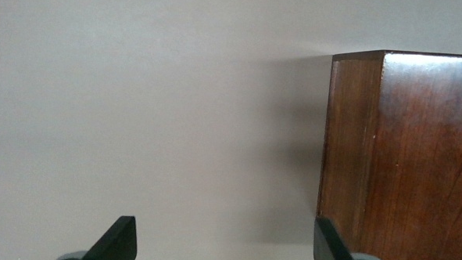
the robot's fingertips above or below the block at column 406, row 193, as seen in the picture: below
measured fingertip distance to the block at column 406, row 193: 35.0cm
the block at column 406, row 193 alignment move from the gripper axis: right: 23.6cm, then down: 6.5cm
